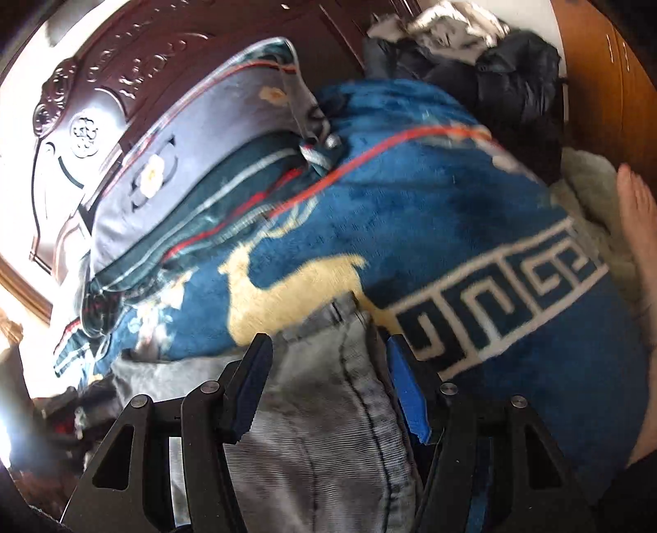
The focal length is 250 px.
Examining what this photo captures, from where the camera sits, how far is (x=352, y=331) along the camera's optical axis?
158mm

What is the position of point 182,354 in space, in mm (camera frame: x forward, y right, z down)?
(260, -173, 98)

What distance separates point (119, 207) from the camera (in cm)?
41.3

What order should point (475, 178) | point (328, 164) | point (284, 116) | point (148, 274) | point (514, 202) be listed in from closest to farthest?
1. point (514, 202)
2. point (475, 178)
3. point (328, 164)
4. point (284, 116)
5. point (148, 274)

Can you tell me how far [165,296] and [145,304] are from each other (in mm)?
71

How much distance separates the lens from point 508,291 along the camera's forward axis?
0.13 metres

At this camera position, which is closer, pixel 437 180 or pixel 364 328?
pixel 364 328

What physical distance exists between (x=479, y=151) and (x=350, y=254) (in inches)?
7.13

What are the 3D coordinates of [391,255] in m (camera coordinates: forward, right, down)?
(0.188, 0.049, -0.014)

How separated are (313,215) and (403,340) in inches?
7.06

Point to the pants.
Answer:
(328, 369)

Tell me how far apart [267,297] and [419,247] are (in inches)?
5.56

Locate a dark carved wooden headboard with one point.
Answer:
[122,82]

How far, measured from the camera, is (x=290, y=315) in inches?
8.17

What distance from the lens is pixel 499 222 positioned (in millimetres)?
157

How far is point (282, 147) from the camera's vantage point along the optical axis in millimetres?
295

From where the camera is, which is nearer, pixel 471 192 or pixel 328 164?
pixel 471 192

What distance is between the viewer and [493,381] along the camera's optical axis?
109mm

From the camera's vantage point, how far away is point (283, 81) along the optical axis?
0.36 meters
